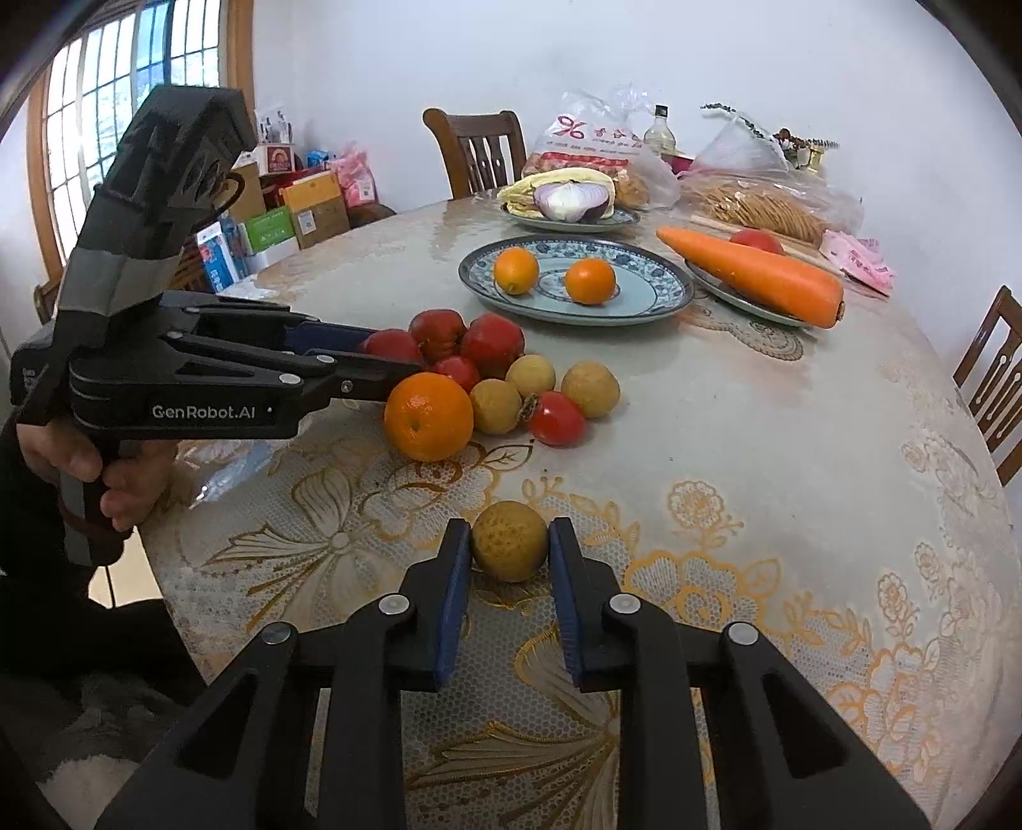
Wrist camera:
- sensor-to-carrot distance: 221 mm
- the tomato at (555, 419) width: 24 mm
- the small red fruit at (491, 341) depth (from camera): 185 mm
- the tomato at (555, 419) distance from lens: 159 mm
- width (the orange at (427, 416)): 35 mm
